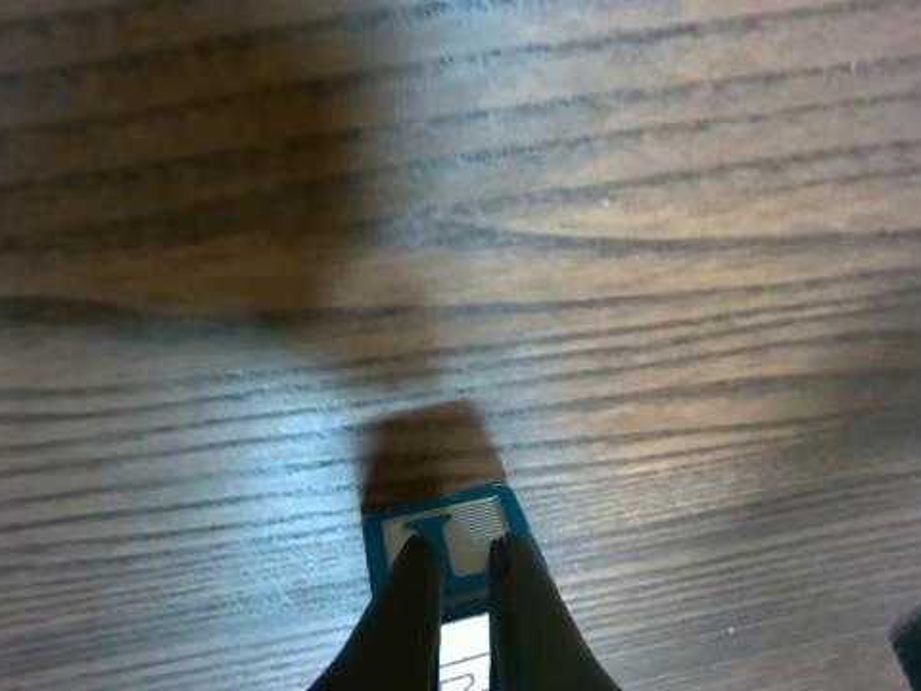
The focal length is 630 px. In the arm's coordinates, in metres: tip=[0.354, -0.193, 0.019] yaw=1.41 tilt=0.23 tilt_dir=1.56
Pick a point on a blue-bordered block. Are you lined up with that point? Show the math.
Blue-bordered block: at (465, 519)
Spot straight below the gripper: (421, 466)
Gap right in the image ≈ 0.006 m
Gap up in the image ≈ -0.007 m
Image right, in the arm's axes = (cos(yaw), sin(yaw)) = (cos(1.41), sin(1.41)) = (0.160, 0.987)
Image up, in the arm's axes = (-sin(yaw), cos(yaw)) = (-0.987, 0.160)
Move = gap right · image right + gap up · image up = 0.006 · (0.160, 0.987) + (-0.007) · (-0.987, 0.160) = (0.008, 0.005) m
Goal = tip + move = (0.354, -0.193) + (0.008, 0.005) = (0.362, -0.188) m
Length of the move = √(0.008² + 0.005²) = 0.009 m
Lined up (within 0.02 m)? 0.009 < 0.02, so yes
